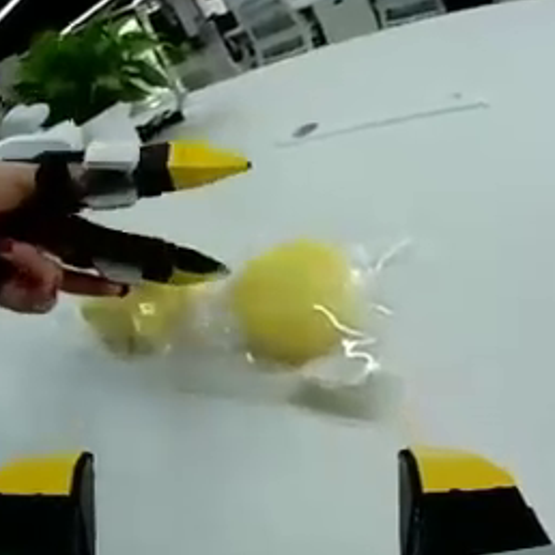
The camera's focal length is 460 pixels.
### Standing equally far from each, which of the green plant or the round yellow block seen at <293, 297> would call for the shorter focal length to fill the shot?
the green plant

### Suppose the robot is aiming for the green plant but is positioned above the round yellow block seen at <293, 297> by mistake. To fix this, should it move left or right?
left

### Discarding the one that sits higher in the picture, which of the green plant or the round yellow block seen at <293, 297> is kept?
the round yellow block

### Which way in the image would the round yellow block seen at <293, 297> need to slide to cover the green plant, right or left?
left

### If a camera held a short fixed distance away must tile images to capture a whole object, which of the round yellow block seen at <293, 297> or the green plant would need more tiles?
the green plant

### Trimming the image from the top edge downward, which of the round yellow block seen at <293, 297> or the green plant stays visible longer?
the round yellow block

